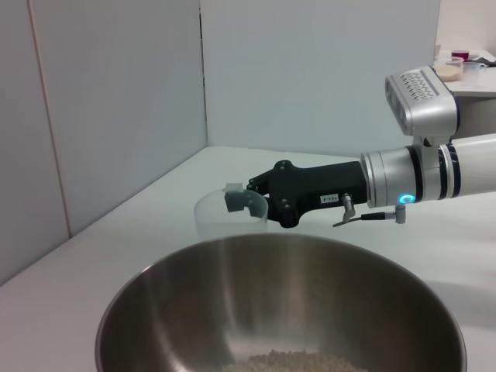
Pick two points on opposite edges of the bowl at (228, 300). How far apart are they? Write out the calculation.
Physical size ≈ 21.4 cm
Edges: (111, 303), (441, 303)
Size in the image = 441 − 111 = 330 px
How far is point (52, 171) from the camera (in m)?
0.537
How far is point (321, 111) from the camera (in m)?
0.822
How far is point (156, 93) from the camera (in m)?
0.720
